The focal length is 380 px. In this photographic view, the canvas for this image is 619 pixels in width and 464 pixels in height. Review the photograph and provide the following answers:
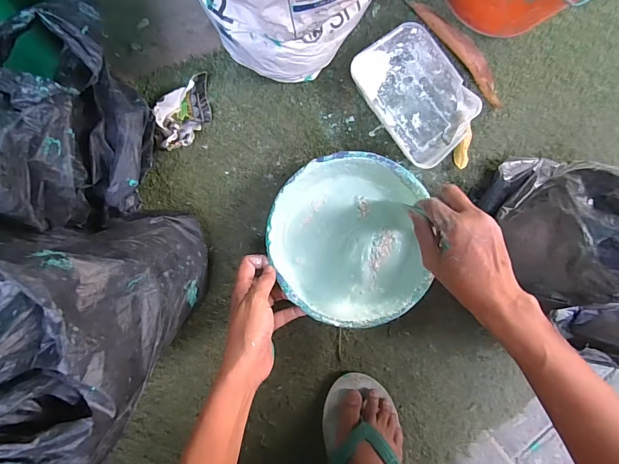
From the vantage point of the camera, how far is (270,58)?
43.8cm

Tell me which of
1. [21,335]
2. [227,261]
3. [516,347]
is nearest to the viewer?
[21,335]

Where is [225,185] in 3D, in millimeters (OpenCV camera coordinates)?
(-108, -60, 489)

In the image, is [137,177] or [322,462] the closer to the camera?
[137,177]

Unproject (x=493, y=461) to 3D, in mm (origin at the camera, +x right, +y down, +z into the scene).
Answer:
(256, 320, 527)

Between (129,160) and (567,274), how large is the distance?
0.438 metres

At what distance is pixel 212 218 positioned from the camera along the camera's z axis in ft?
1.603

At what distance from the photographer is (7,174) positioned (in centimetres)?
26.1

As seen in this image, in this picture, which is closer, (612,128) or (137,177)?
(137,177)

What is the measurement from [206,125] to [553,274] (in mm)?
430

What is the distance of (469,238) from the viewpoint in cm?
32.7

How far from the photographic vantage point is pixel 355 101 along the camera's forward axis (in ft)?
1.666

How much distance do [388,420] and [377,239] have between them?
0.759 ft

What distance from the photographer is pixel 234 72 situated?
19.38 inches

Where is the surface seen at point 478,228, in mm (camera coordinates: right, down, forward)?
(148, -3, 329)

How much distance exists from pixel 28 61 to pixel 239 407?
40.3cm

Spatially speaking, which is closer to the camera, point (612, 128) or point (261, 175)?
point (261, 175)

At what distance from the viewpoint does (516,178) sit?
48.3 cm

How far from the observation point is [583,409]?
29.7cm

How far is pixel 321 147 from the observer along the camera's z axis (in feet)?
1.660

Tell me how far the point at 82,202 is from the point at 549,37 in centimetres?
63.8

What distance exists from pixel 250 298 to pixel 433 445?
349 millimetres

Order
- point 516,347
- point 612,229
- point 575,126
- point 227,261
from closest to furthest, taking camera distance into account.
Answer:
point 516,347
point 612,229
point 227,261
point 575,126
